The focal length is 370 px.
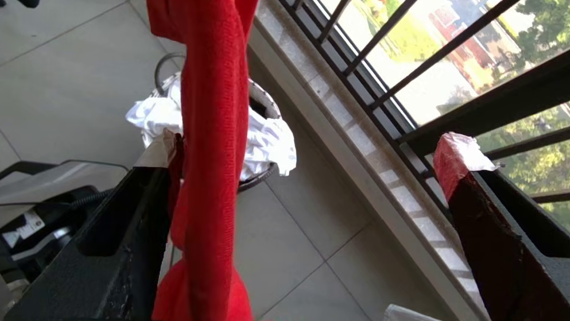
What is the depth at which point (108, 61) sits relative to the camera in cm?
132.7

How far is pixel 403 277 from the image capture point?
125.5 centimetres

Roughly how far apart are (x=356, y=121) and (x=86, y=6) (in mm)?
1066

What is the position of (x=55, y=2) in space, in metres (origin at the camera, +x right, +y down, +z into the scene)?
(-0.834, -0.575, 1.328)

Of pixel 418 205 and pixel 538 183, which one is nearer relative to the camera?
pixel 538 183

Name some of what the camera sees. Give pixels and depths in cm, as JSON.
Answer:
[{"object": "tiled floor", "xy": [27, 64], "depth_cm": 127.5}, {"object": "basket", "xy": [262, 104], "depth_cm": 102.2}]

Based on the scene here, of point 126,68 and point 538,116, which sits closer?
point 538,116

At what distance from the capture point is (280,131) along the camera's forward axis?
97.8 centimetres

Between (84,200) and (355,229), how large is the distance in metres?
0.827

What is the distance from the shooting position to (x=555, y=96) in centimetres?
65.5

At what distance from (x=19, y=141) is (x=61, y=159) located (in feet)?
0.482

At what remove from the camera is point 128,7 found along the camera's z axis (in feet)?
4.503

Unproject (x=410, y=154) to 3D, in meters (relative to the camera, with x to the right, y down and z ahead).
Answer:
(0.361, -0.018, 1.084)

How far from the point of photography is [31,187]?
98.4cm

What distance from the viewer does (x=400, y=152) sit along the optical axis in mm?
1092

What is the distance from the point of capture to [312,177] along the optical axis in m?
1.268

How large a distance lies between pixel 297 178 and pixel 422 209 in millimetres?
405
